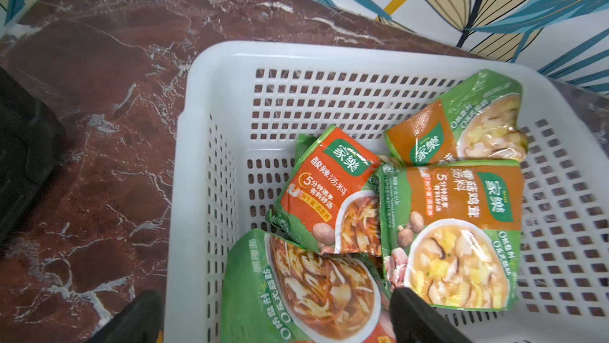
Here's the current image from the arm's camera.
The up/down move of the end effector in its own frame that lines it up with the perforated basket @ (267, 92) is 4.2 cm up.
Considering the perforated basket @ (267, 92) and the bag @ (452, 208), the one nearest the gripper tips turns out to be the perforated basket.
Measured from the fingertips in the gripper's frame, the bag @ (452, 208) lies 16.5 cm right, 5.1 cm down and 12.1 cm forward.
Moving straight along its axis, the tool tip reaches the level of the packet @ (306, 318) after 3.0 cm.
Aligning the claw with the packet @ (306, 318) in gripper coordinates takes 1.9 cm right and 6.1 cm down.
